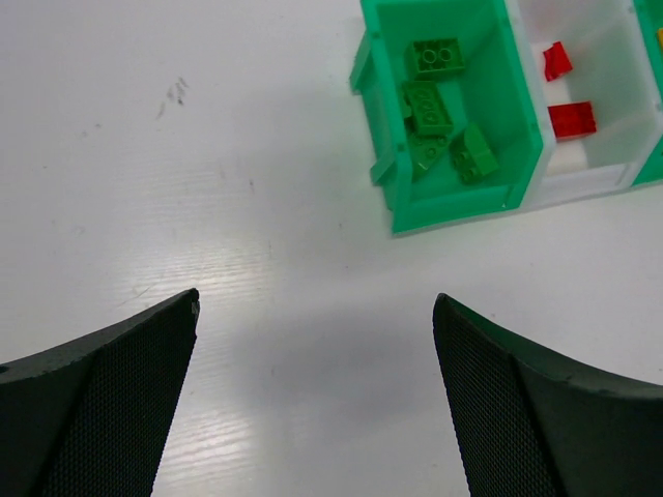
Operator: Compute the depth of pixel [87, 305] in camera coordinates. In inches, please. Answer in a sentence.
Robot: The camera is separated from pixel [87, 305] by 12.7 in.
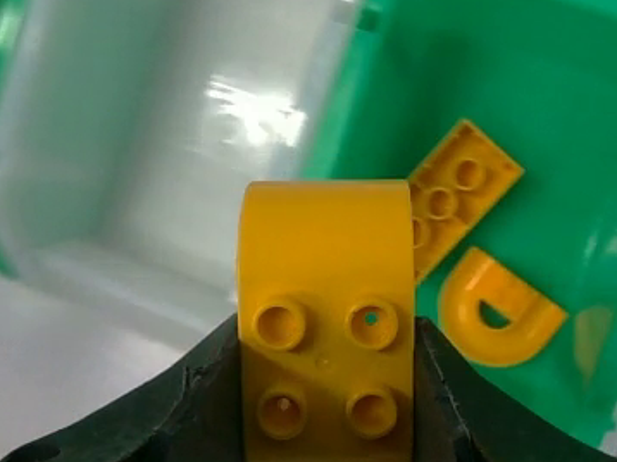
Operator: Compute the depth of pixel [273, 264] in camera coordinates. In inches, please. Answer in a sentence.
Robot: The camera is separated from pixel [273, 264] by 4.8 in.
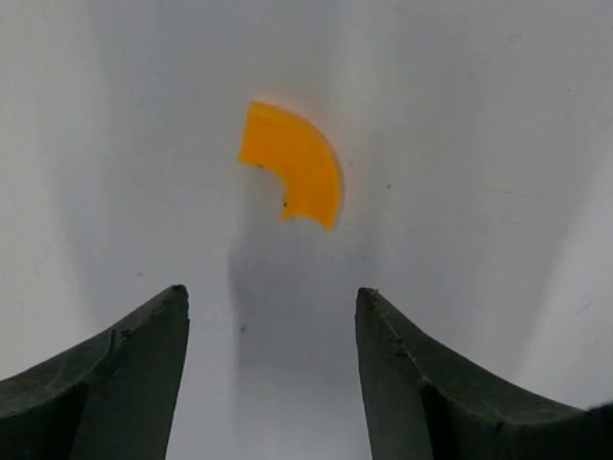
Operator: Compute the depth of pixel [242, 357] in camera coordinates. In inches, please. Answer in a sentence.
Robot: The camera is separated from pixel [242, 357] by 8.2 in.
